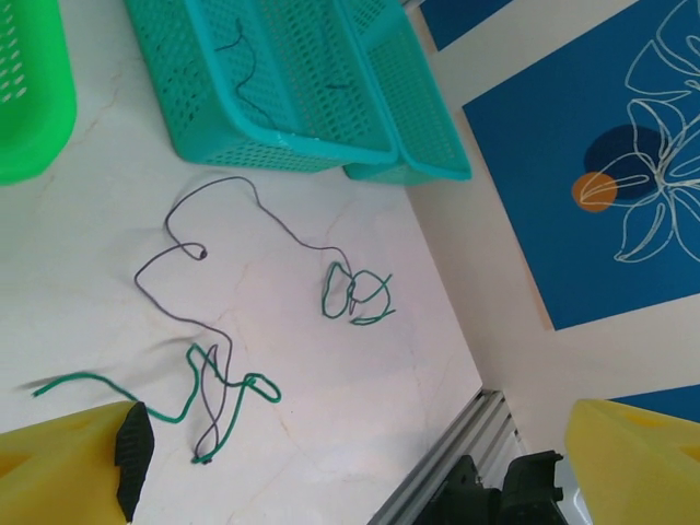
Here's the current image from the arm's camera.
Along the tool axis, the green basket @ <37, 90> sits beyond the tool tip by 154 mm.
In the left-right direction, the green basket @ <37, 90> is displaced from the claw by 156 mm to the left.
Judging by the wrist camera, the tool tip reaches alignment with the green basket @ <37, 90> by moving up.
